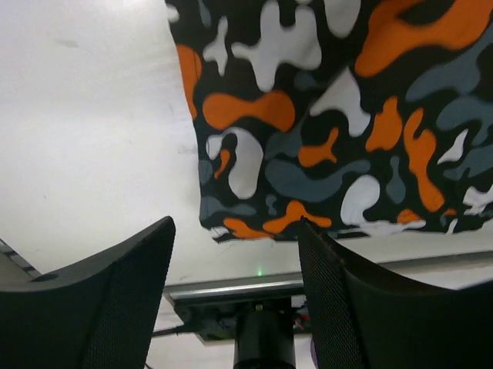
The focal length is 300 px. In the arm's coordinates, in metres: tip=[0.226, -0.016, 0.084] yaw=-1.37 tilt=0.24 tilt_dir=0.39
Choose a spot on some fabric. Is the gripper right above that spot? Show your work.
Fabric: pixel (341, 113)
Where the gripper would land: (243, 149)
Gap right in the picture ≈ 0.061 m
Gap up in the picture ≈ 0.027 m
Picture right, in the arm's axes = (cos(yaw), sin(yaw)) = (cos(-1.37), sin(-1.37)) = (0.199, -0.980)
Picture up, in the arm's axes = (-sin(yaw), cos(yaw)) = (0.980, 0.199)
Move = gap right × picture right + gap up × picture up = 0.061 × (0.199, -0.980) + 0.027 × (0.980, 0.199) = (0.039, -0.054) m
Target = tip + move = (0.226, -0.016) + (0.039, -0.054) = (0.265, -0.070) m
Length of the move = √(0.039² + (-0.054)²) = 0.067 m
Lined up (within 0.02 m)? 0.067 ≥ 0.02, so no
